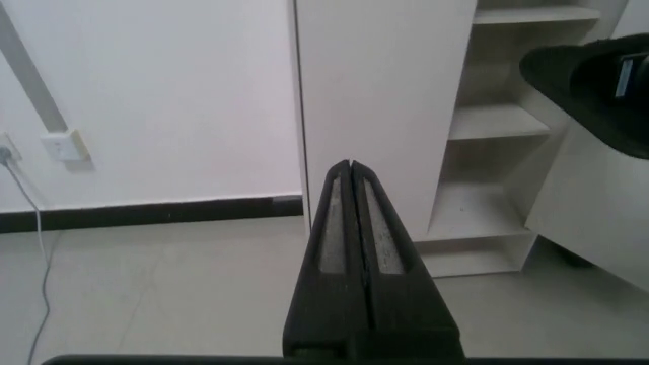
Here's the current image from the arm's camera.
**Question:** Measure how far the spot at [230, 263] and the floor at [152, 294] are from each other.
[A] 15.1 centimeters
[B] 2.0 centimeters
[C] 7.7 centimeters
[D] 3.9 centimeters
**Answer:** A

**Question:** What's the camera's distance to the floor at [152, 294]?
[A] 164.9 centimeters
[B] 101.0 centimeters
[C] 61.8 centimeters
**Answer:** C

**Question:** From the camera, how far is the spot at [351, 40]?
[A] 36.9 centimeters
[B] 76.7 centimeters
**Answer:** A

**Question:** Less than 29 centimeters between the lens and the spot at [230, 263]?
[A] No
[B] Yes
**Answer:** A

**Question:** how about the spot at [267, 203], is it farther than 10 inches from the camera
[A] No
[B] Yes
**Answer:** B

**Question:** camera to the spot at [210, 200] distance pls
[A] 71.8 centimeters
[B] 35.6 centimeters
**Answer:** A

